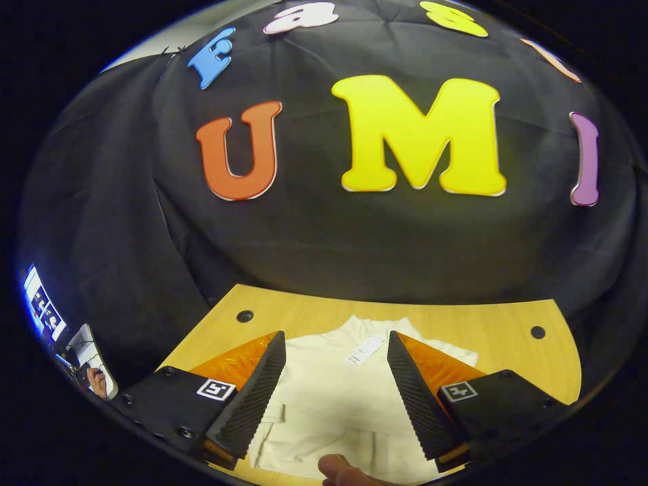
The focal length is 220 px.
### Which is further into the scene, the table at <484, 331> or the garment at <336, 399>?
A) the table
B) the garment
A)

### How far back from the lens is point <420, 117>?
A) 13.9 inches
B) 20.1 inches
A)

### Please report the distance between the lens and point <316, 147>.
A) 11.2 inches
B) 18.0 inches
B)

### depth of point <310, 197>
A) 20.5 inches
B) 62.8 inches
C) 110.0 inches
D) 35.8 inches
A)

### I'd like the distance from the camera to point <248, 219>.
A) 45.8 inches
B) 169.9 inches
C) 23.8 inches
D) 88.2 inches
C)

### Is it point <420, 243> or point <435, 386> that's closer to the camera?
A) point <420, 243>
B) point <435, 386>
B)

